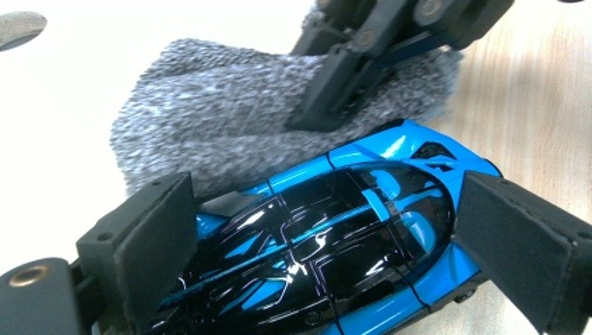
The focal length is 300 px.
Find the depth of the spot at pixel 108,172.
14.4 cm from the camera.
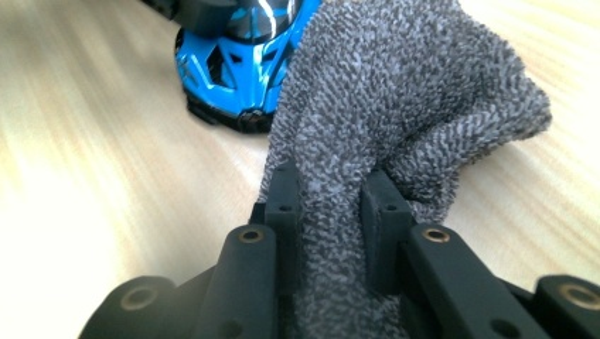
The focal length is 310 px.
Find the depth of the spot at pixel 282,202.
7.0 cm from the camera.
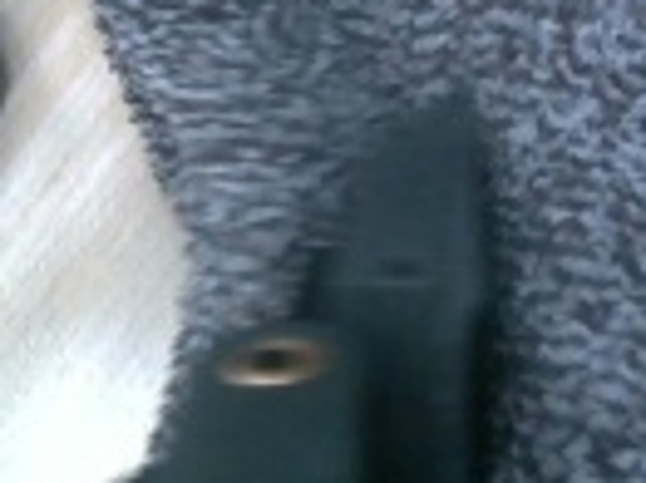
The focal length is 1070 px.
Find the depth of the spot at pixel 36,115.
14.4 cm from the camera.
